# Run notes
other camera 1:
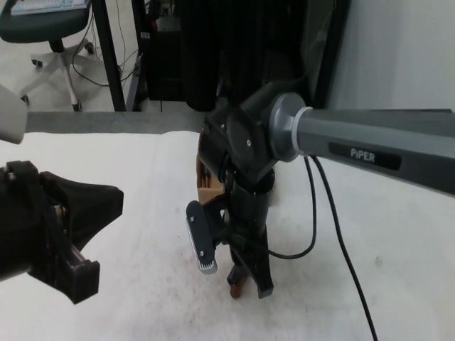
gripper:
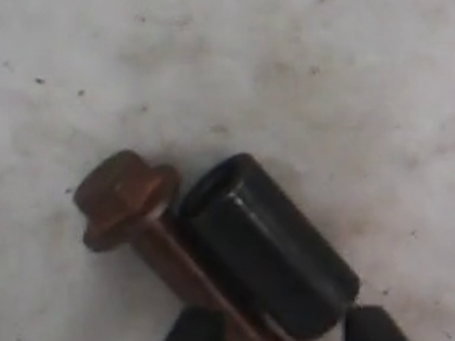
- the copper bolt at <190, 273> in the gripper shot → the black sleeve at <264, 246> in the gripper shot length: 1.5 centimetres
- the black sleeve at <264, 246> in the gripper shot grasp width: 1.8 centimetres
